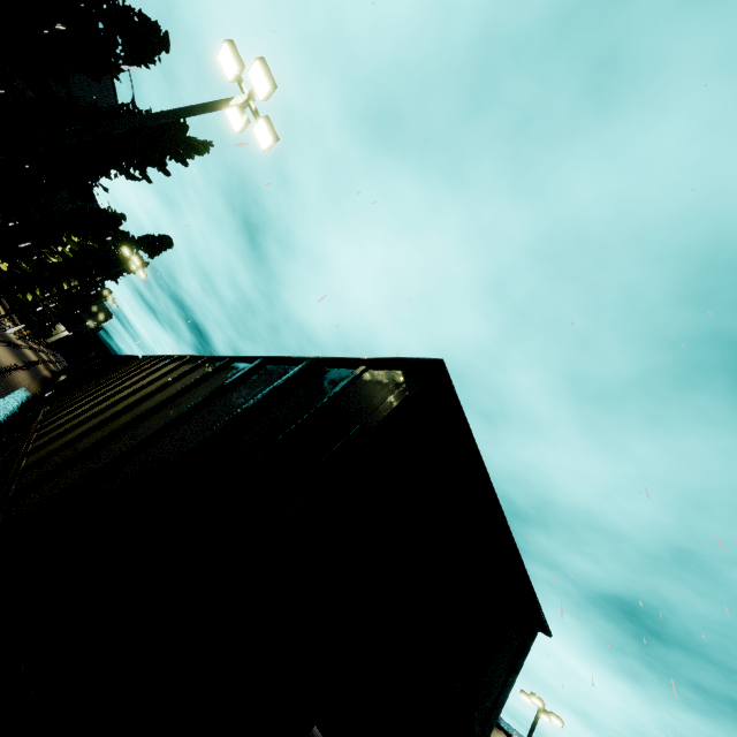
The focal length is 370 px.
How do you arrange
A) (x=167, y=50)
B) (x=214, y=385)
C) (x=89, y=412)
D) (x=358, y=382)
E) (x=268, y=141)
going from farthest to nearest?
(x=167, y=50)
(x=268, y=141)
(x=89, y=412)
(x=214, y=385)
(x=358, y=382)

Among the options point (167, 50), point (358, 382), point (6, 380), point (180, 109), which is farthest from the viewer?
point (6, 380)

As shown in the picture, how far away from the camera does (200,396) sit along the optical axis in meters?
4.44

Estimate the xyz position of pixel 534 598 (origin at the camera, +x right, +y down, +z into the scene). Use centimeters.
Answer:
(146, 201, 323)

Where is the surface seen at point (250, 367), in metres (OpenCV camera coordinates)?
(-1.38, -0.01, 4.30)

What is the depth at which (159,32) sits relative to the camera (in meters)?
14.1

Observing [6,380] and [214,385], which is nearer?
[214,385]

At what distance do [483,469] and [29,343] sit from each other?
6812cm

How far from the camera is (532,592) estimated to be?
320 centimetres

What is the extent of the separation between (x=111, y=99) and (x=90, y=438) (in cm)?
2849

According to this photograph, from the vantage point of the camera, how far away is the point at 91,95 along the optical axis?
2230 centimetres

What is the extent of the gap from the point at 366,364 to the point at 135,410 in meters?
4.20

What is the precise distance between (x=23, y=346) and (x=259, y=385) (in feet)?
160

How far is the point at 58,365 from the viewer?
7731 cm

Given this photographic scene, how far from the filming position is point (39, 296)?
43938mm

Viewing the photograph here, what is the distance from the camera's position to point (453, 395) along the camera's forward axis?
7.97ft

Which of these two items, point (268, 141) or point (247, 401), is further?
point (268, 141)

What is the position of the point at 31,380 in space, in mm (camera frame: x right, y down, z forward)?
(-24565, 882, 26875)

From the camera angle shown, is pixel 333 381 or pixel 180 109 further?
pixel 180 109

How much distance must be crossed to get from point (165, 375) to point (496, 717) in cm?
670

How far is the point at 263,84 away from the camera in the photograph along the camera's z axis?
9.25m

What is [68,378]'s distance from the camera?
59.9 ft

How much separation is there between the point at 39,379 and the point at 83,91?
22669 mm
